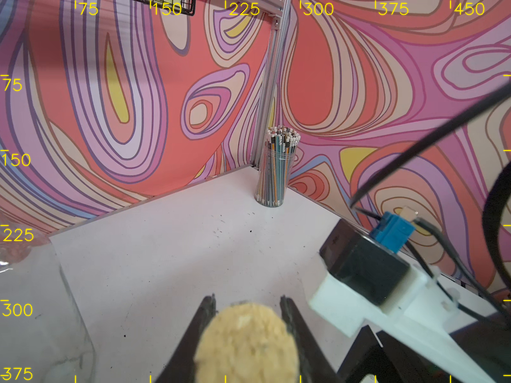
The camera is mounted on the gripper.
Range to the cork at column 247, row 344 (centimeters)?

6.9 cm

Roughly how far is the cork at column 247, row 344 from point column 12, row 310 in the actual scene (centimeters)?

18.3 cm

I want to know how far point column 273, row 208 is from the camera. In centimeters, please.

58.9 cm

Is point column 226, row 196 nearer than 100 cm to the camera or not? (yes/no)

Yes

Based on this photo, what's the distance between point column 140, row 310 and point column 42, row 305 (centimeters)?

17.5 cm

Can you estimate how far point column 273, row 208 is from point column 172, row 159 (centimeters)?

30.2 cm

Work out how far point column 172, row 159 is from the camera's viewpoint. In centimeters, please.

57.2 cm

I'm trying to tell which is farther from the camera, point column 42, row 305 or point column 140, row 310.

Point column 140, row 310

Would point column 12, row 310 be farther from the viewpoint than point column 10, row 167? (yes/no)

No

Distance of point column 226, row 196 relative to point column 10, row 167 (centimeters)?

42.1 cm

